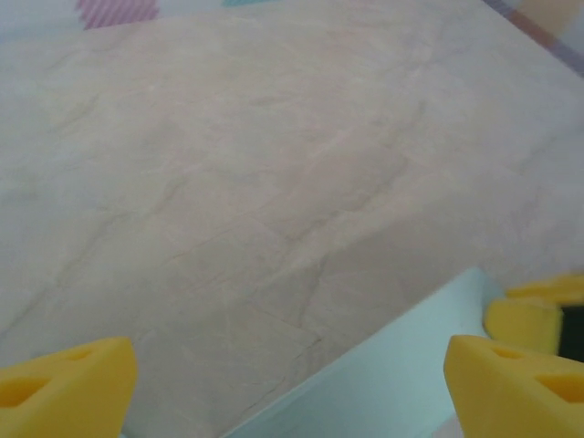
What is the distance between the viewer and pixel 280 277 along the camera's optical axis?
0.28 metres

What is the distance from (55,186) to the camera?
29.8 centimetres

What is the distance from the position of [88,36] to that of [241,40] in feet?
0.57

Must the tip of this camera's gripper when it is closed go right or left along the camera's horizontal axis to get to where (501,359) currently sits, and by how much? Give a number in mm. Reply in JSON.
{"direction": "right", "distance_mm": 44}

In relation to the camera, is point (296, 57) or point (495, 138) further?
point (296, 57)

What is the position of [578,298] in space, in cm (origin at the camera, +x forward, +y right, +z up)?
(13.6, 11.2, -3.0)

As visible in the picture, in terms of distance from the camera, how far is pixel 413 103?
40.4 cm

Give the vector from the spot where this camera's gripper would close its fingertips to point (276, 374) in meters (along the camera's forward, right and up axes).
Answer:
(0.146, -0.007, -0.068)

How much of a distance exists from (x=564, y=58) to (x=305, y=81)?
43.1 cm

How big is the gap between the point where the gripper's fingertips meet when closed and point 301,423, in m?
0.06

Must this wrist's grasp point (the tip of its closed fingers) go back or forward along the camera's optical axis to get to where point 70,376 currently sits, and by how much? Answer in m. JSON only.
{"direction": "back", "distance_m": 0.023}

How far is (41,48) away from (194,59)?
0.16 meters

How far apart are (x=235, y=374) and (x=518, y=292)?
174 millimetres

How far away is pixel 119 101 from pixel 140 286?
202 millimetres

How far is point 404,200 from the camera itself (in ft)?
1.08

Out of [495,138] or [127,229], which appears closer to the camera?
[127,229]

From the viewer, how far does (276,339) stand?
0.25 metres

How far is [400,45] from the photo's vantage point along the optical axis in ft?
1.52

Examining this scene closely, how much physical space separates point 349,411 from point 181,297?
0.16 m

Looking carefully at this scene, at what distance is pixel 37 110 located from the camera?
340 mm

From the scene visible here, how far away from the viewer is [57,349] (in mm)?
233

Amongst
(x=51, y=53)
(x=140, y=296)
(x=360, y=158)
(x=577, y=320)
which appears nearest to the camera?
(x=577, y=320)

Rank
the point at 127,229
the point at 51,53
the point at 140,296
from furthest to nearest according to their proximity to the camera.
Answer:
the point at 51,53 → the point at 127,229 → the point at 140,296

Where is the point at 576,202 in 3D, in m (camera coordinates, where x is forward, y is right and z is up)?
(0.350, 0.285, 0.018)

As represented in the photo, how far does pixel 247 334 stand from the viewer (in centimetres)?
25.1

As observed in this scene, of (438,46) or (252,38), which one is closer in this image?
(252,38)

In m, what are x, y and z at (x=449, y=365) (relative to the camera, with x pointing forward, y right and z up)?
(0.093, 0.042, -0.038)
